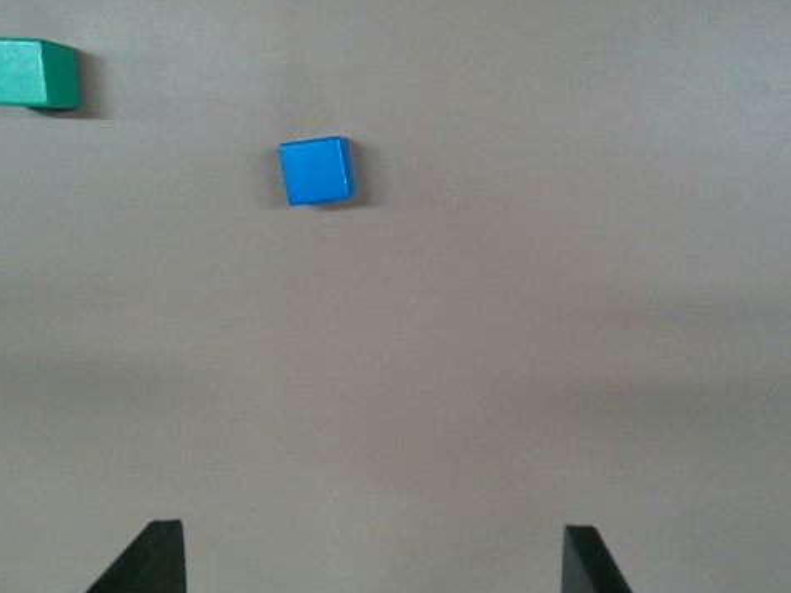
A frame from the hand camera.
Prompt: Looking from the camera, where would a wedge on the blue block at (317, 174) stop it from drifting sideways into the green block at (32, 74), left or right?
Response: left

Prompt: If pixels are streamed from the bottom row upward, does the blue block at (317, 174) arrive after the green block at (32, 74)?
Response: no

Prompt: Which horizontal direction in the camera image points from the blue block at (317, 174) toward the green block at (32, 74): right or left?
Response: left

